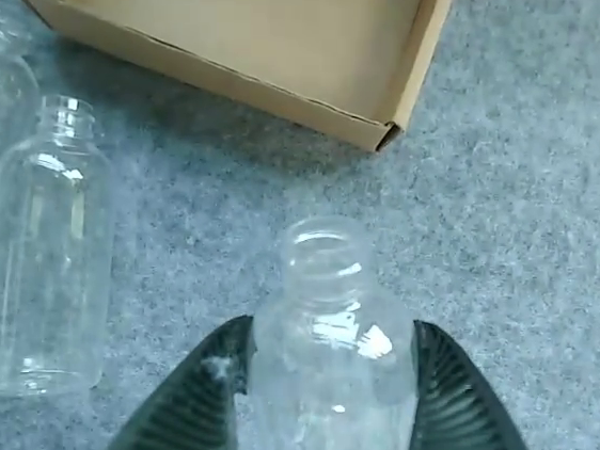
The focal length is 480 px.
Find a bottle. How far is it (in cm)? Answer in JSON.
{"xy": [54, 217], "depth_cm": 20.3}
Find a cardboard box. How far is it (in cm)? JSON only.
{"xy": [332, 60], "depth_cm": 21.9}
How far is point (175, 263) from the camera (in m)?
0.21
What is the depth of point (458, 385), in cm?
9.8
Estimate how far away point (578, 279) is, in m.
0.23
